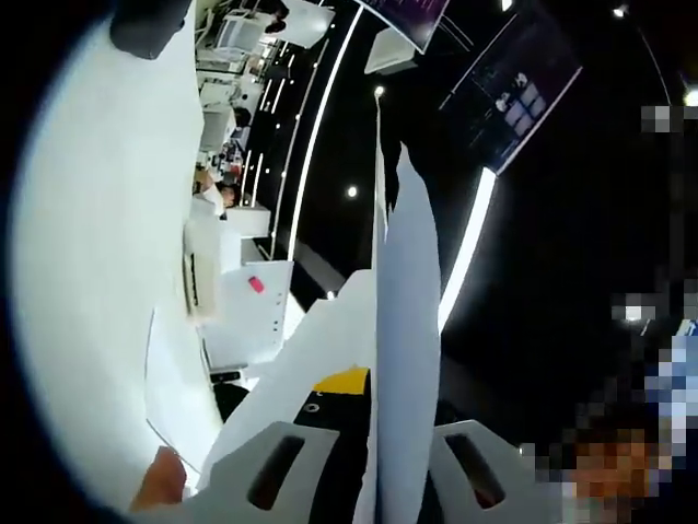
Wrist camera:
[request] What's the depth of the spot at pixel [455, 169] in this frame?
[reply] About 208.7 centimeters
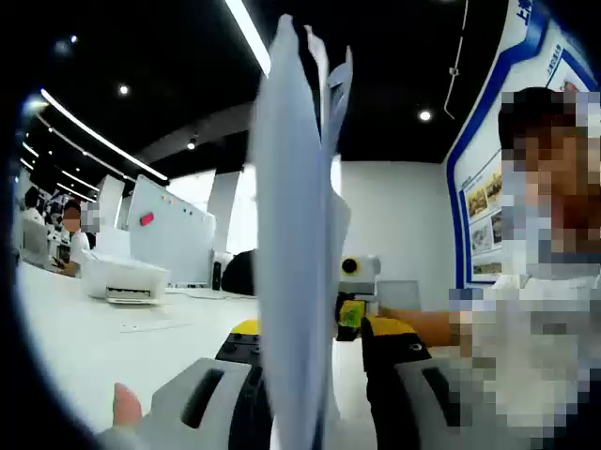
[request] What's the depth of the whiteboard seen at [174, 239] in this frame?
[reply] About 108.7 centimeters
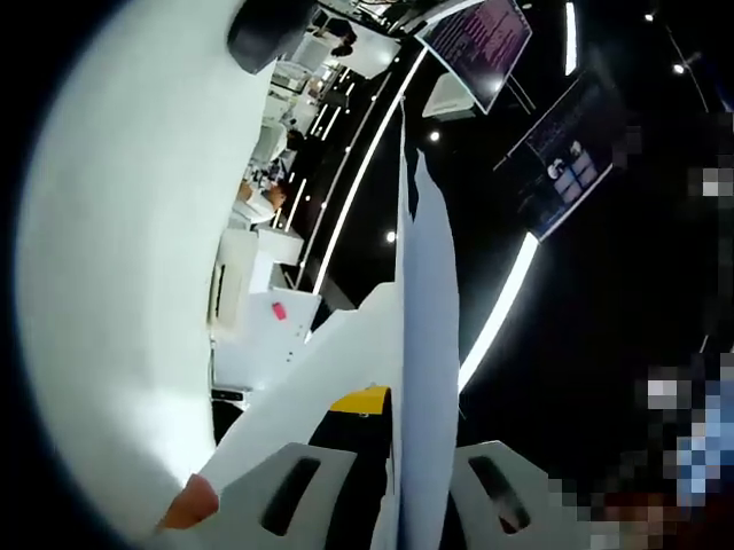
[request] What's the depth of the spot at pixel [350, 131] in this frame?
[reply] About 527.7 centimeters
